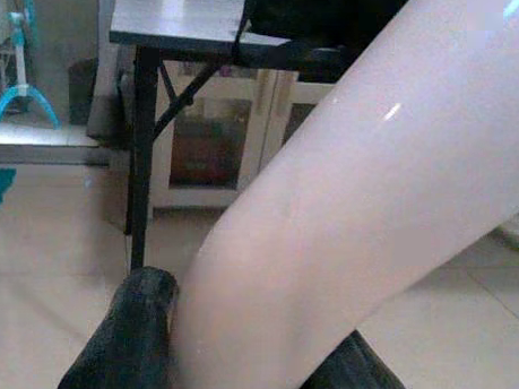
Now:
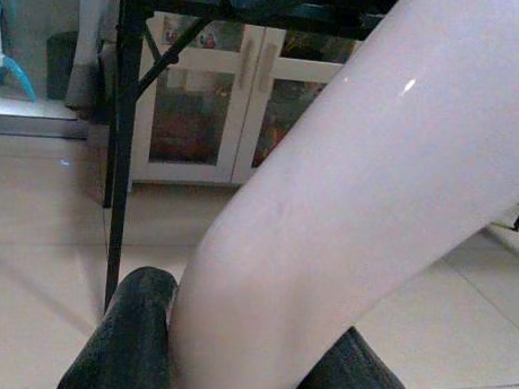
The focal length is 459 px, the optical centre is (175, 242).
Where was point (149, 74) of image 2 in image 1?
[167, 114]
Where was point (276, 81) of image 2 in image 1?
[294, 106]
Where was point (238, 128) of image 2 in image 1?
[257, 153]
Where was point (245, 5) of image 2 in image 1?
[256, 52]
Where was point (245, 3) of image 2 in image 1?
[256, 51]
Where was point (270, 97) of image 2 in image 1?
[289, 122]
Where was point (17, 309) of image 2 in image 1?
[42, 341]
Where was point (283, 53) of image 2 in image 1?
[301, 78]
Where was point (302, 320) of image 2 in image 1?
on the gripper
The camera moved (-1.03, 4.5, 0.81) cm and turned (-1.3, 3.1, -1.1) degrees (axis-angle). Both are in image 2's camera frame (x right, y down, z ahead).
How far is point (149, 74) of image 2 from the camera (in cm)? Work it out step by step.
Same point in image 1: (167, 114)
Lens distortion: small
With the camera's turn undone = (167, 114) rotated by (1.3, -3.1, 1.1) degrees = (145, 102)
Disparity in y = 102 - 74 = 28 px
Pixels from centre = 102 - 242 = -140 px
Depth = (focal length · move down - pixels from centre · move ahead) / disparity = (459 · 4.5 - (-140) · 0.81) / 28 = (2065.5 - (-113.4)) / 28 = 2178.9 / 28 = 77.8 cm
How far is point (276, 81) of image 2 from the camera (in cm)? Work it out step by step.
Same point in image 1: (294, 106)
Lens distortion: small
With the camera's turn undone = (294, 106) rotated by (1.3, -3.1, 1.1) degrees = (271, 98)
Disparity in y = 98 - 81 = 17 px
Pixels from centre = 98 - 242 = -144 px
Depth = (focal length · move down - pixels from centre · move ahead) / disparity = (459 · 4.5 - (-144) · 0.81) / 17 = (2065.5 - (-116.64)) / 17 = 2182.14 / 17 = 128.4 cm
